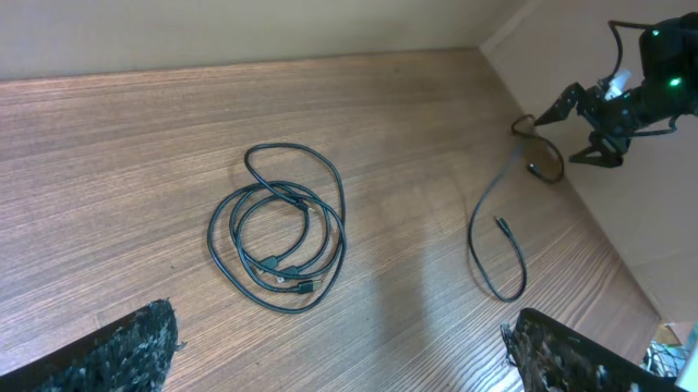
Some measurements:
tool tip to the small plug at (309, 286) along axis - 10.8in.
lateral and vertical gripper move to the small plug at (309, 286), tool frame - 2.0in left / 8.7in down.
